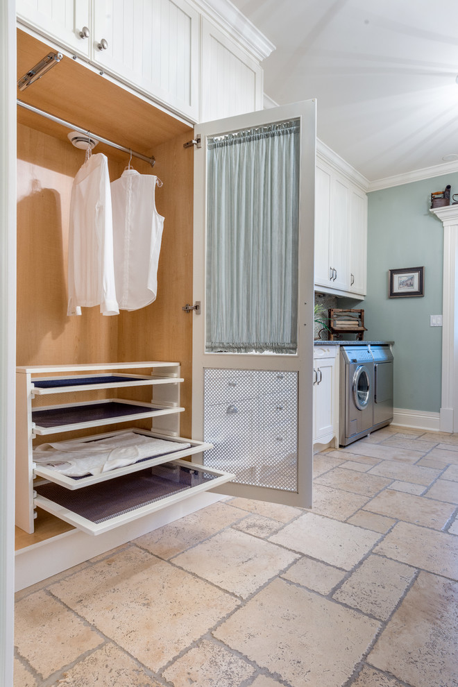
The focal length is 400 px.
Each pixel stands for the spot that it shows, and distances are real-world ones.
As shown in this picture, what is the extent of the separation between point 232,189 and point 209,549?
1.70 metres

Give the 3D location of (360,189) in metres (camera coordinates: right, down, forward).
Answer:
(1.45, -1.70, 4.43)

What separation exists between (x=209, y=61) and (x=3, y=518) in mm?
2248

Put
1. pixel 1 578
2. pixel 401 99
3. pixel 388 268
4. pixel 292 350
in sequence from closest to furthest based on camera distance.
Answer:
pixel 1 578 → pixel 292 350 → pixel 401 99 → pixel 388 268

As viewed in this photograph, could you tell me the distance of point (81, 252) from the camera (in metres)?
2.00

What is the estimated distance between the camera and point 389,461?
10.0 ft

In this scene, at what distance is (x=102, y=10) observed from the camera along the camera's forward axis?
1588mm

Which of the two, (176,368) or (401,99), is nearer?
(176,368)

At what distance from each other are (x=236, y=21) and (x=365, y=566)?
8.97 ft

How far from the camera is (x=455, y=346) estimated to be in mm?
3992

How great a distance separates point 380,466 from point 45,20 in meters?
3.08

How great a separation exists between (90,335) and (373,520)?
1.86 metres

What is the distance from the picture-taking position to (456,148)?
3.67 metres

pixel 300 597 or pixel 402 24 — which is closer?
pixel 300 597

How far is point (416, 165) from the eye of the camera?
4070 mm

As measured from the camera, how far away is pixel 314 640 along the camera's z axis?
121cm

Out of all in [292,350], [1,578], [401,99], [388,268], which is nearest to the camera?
[1,578]

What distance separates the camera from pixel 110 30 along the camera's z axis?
5.34ft

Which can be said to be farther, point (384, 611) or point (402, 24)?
point (402, 24)

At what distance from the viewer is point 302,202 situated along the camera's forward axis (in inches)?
72.8

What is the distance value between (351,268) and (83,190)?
9.92 feet

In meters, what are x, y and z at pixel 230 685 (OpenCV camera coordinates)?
(0.00, 0.89, 1.04)

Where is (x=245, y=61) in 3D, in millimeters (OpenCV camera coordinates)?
(94, -1632, 2328)
